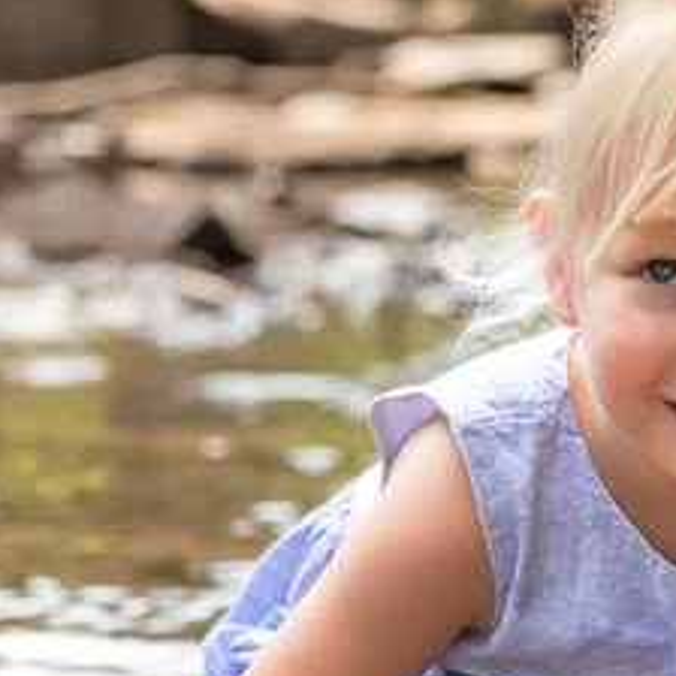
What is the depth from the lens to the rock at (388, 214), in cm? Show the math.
Edge pixels: (325, 210), (449, 210)
Physical size across the line of sight ≈ 35.6 cm
Size in pixels = 449 − 325 = 124 px
Focal length ≈ 2850 px
Depth = focal length × physical size ÷ size in pixels = 2850 × 35.6 ÷ 124 = 818.2 cm
